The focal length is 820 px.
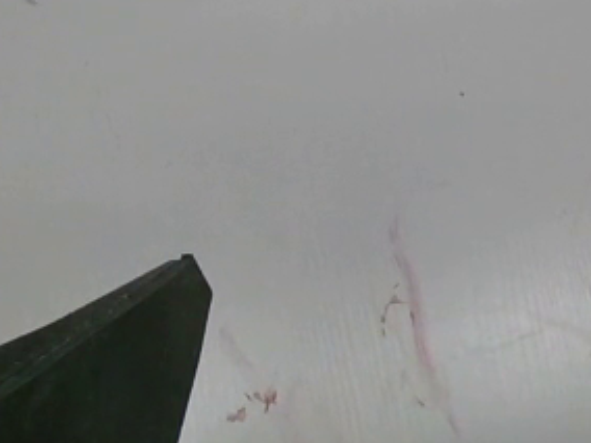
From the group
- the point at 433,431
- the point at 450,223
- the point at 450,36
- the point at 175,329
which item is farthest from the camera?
the point at 450,36

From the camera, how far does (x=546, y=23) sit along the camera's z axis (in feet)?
1.501

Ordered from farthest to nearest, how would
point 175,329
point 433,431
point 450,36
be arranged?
point 450,36 → point 433,431 → point 175,329

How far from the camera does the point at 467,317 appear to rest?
0.410 meters

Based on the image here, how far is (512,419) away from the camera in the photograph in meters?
0.397

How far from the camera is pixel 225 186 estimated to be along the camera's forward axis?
422 mm

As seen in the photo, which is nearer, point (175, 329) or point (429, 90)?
point (175, 329)

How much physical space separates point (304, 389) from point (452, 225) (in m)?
0.113

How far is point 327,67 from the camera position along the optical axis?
1.452 feet

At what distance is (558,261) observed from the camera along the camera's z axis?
1.377ft

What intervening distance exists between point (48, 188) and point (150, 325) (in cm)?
29.9

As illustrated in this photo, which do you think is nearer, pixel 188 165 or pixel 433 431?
pixel 433 431

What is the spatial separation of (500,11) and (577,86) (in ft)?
0.204

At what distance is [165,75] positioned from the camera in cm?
43.7

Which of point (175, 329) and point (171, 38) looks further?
point (171, 38)

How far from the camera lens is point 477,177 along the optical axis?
1.411ft

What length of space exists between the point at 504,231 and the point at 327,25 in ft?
0.486

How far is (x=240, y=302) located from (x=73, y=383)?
299mm

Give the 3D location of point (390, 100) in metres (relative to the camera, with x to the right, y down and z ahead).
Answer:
(0.052, -0.065, 0.439)

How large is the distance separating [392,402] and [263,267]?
0.092 meters

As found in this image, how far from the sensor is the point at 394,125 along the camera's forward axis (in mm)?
436

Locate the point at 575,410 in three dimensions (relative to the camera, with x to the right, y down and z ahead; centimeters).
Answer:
(14.2, 9.7, 39.9)

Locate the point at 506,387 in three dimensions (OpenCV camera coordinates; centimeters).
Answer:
(10.7, 8.4, 40.1)
